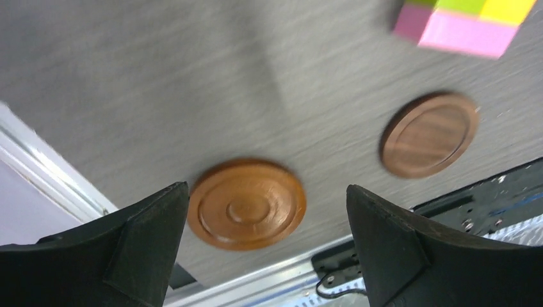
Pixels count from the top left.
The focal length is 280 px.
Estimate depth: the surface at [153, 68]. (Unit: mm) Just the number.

180

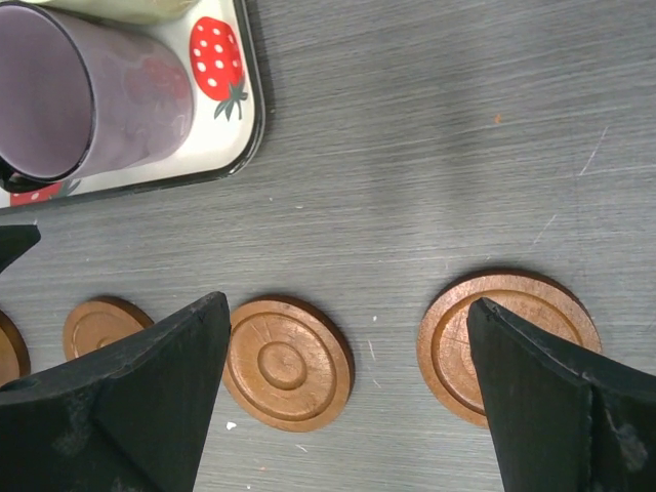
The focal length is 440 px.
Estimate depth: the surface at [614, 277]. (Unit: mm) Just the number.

242

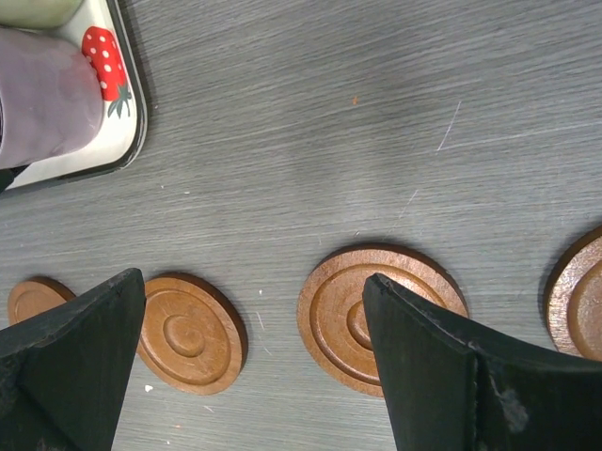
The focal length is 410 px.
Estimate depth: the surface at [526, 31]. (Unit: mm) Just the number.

209

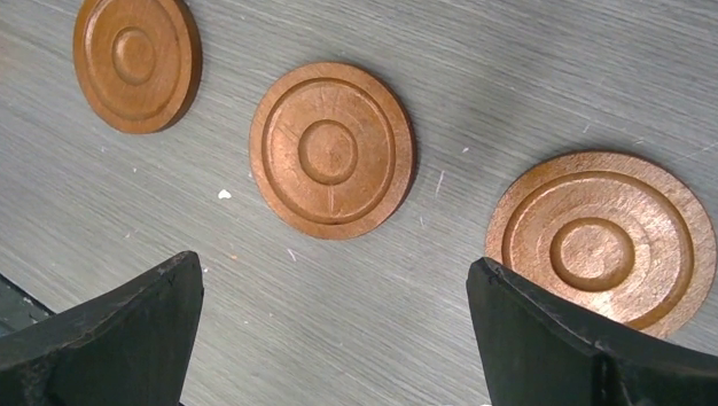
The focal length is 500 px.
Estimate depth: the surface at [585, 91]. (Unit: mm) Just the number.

257

